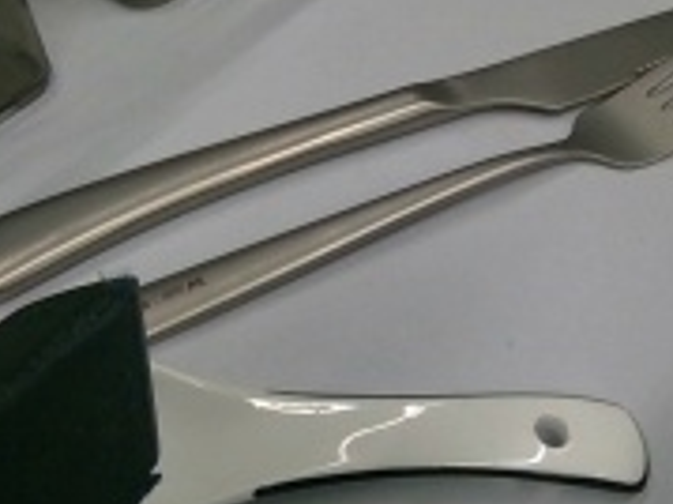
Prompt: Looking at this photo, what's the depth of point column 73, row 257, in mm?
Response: 179 mm.

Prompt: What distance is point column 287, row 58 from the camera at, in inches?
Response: 8.6 in.

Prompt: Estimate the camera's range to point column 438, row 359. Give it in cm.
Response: 16.0 cm.

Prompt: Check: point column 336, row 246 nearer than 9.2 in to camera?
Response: Yes.

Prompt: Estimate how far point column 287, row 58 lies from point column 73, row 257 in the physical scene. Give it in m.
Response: 0.077 m.

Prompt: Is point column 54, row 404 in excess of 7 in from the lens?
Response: No.

